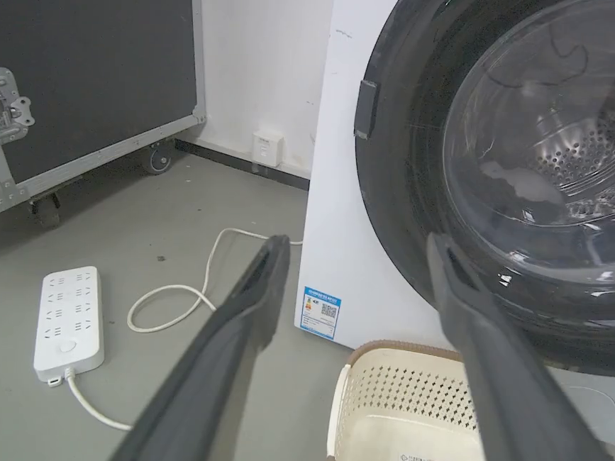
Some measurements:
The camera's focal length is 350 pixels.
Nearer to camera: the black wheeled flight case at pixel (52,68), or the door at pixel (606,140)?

door

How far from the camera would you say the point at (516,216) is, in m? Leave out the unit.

0.420

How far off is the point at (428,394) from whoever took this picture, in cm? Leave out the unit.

54.2

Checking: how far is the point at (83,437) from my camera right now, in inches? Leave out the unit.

21.3

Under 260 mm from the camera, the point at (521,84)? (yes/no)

no

